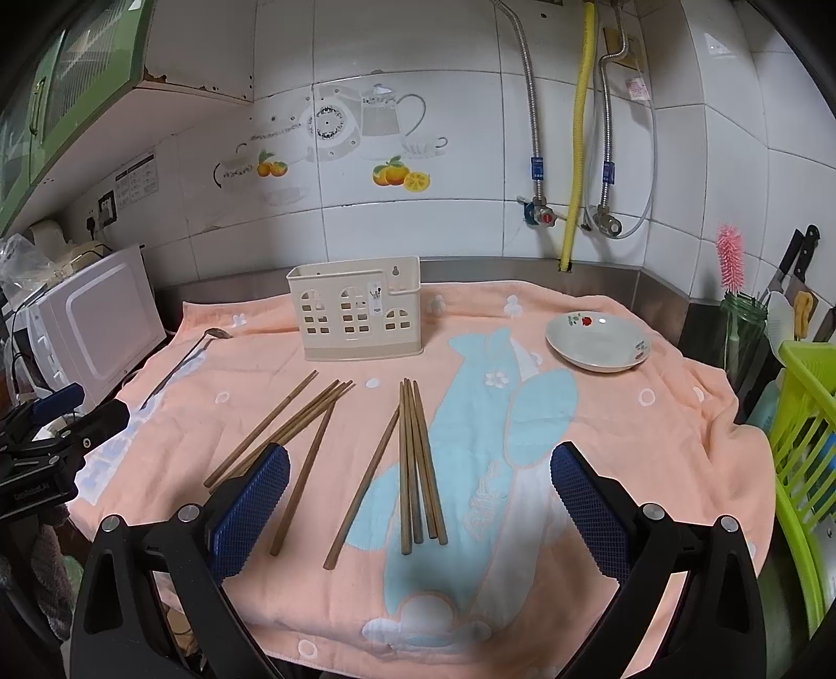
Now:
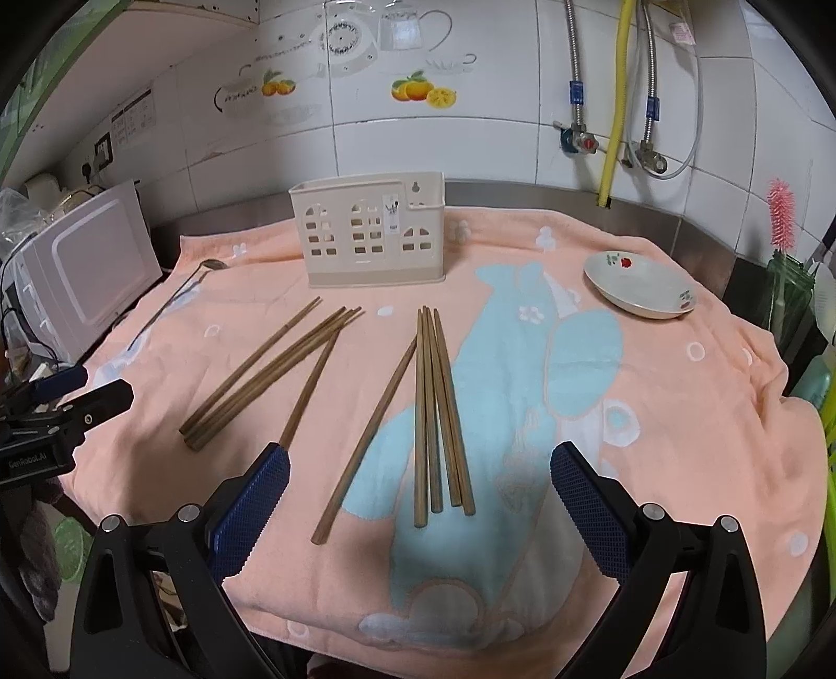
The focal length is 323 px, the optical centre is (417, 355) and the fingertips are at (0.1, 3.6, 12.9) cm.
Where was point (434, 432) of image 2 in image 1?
[415, 482]
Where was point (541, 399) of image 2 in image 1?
[502, 452]
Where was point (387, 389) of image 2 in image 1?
[377, 450]
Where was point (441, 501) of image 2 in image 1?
[421, 534]
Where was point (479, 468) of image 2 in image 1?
[450, 509]
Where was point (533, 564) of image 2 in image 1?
[495, 579]
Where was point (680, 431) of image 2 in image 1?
[627, 468]
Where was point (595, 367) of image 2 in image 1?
[549, 423]
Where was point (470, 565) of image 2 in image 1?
[445, 581]
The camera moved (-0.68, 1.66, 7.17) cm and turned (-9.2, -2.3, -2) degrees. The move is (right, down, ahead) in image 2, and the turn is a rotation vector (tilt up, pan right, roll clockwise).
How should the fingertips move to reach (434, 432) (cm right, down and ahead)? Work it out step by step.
Match in image 1: (415, 482)
Lens distortion: too large to triangulate
Depth by eye ≈ 24.6 cm
Right of the camera ≈ 1.4 cm
Down from the camera ≈ 6.0 cm
From the fingertips = (right, down, depth) − fingertips = (1.4, 6.0, 24.6) − (0.1, 3.6, 12.9) = (1.3, 2.4, 11.7) cm
Between the fingers? no
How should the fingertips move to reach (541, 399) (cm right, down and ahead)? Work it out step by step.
Match in image 1: (502, 452)
Lens distortion: too large to triangulate
Depth by eye ≈ 26.4 cm
Right of the camera ≈ 10.8 cm
Down from the camera ≈ 3.9 cm
From the fingertips = (right, down, depth) − fingertips = (10.8, 3.9, 26.4) − (0.1, 3.6, 12.9) = (10.7, 0.3, 13.5) cm
Between the fingers? no
